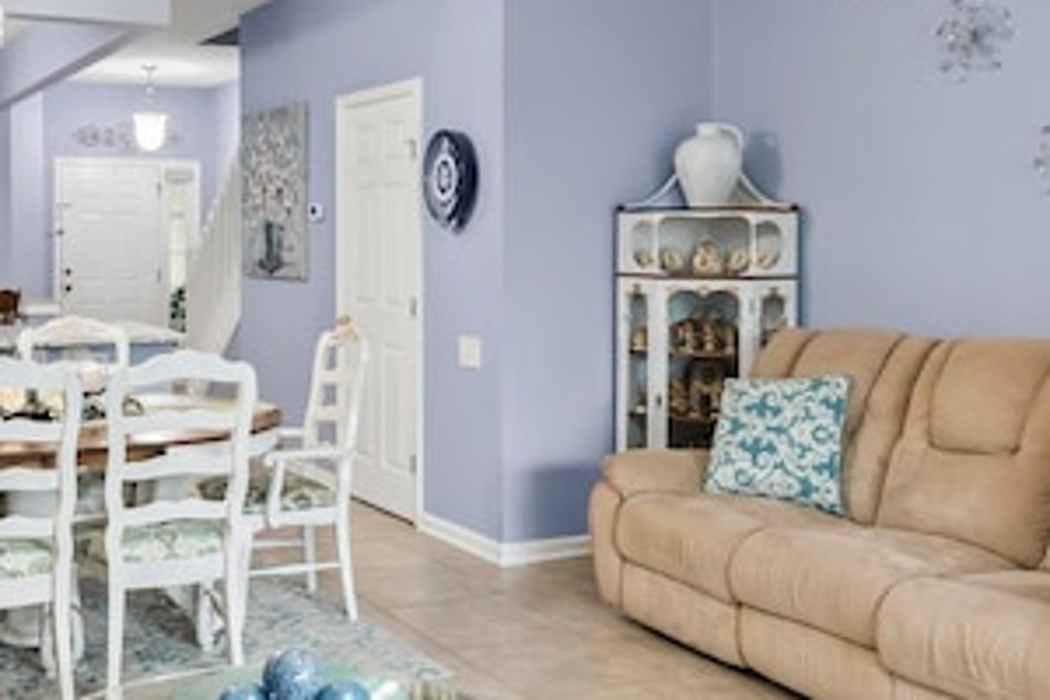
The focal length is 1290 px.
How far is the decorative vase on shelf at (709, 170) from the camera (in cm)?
516.4
